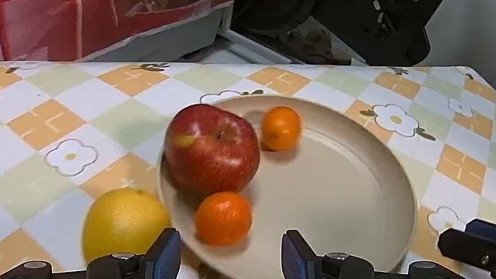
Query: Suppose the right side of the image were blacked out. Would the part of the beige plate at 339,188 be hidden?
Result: Yes.
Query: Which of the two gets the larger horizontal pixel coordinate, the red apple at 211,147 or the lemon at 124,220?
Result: The red apple.
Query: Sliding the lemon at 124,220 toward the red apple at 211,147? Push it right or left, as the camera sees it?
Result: Right.
